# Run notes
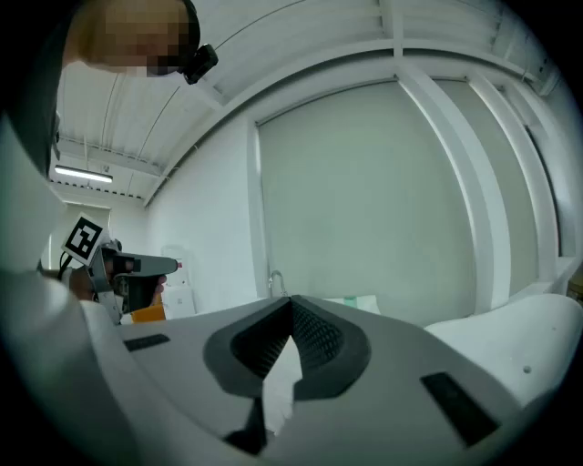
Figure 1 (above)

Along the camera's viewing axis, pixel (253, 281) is 95.4 cm out.
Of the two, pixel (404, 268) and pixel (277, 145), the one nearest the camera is pixel (404, 268).
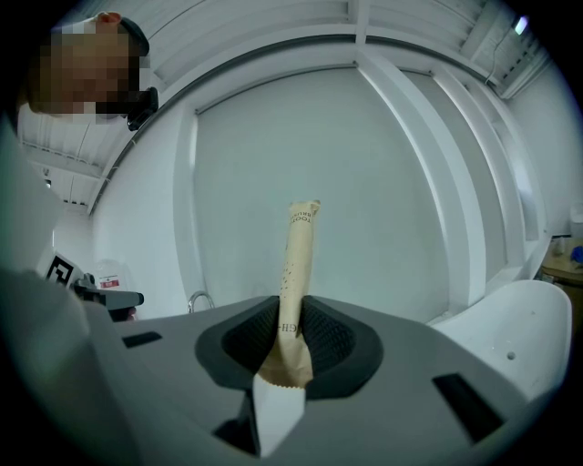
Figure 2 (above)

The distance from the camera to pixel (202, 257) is 80.8 cm.
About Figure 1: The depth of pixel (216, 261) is 115.5 cm.
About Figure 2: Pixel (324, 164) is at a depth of 71.8 cm.
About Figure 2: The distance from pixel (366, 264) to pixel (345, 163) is 56.2 cm.
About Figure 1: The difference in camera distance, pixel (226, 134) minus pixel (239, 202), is 25.9 cm.
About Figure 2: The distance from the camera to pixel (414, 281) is 59.3 cm.
